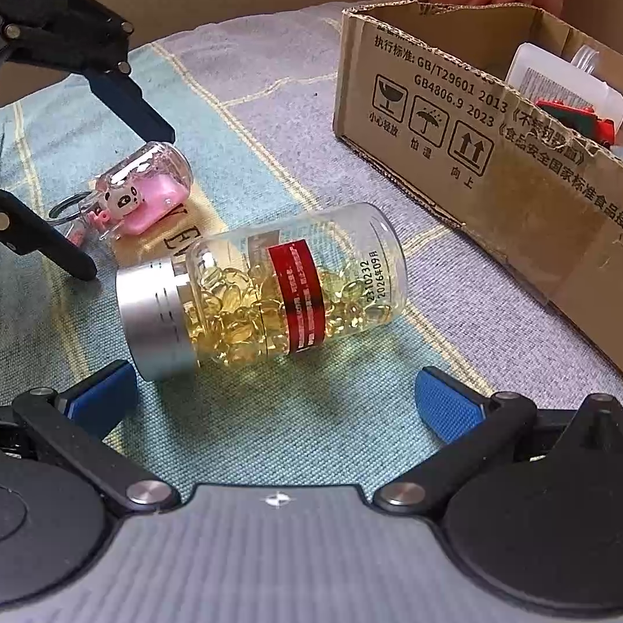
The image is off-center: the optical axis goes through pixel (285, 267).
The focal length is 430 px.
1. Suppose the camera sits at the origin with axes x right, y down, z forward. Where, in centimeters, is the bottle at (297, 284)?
(0.6, 0.5, 13.2)
